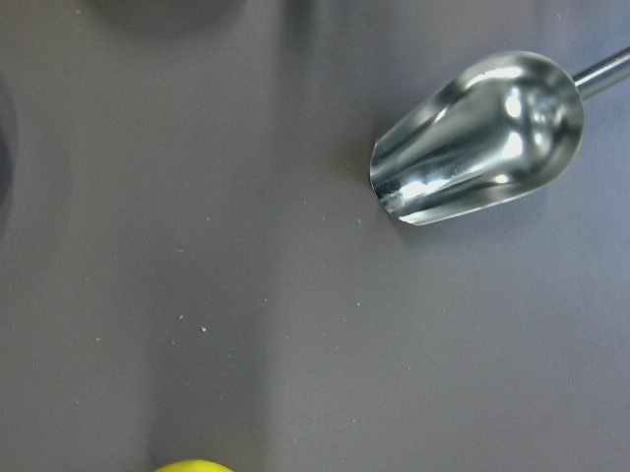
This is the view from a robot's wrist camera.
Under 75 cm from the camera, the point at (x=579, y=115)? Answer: yes
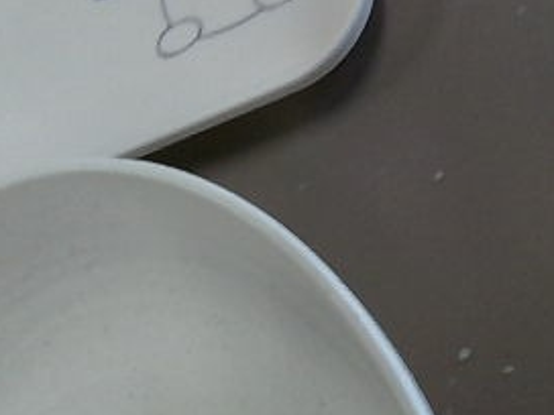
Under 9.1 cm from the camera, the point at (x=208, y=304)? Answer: no
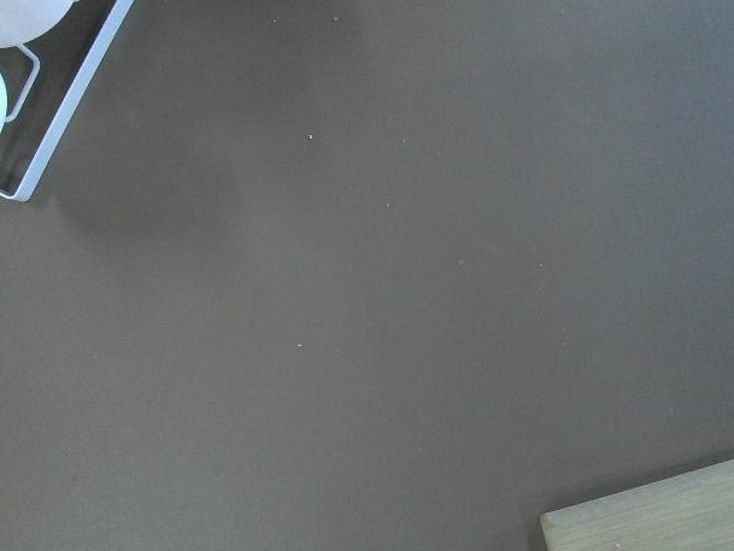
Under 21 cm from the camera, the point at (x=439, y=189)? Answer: no
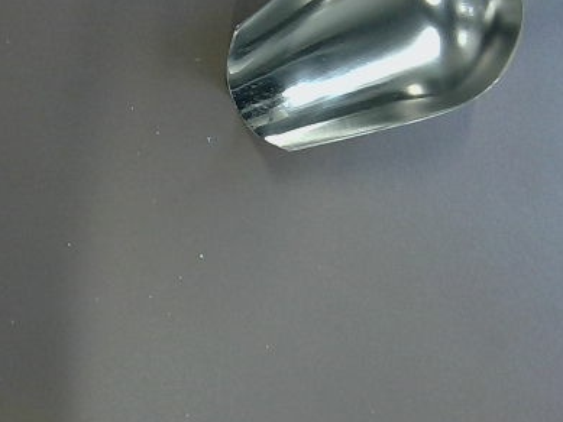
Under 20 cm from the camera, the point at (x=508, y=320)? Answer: no
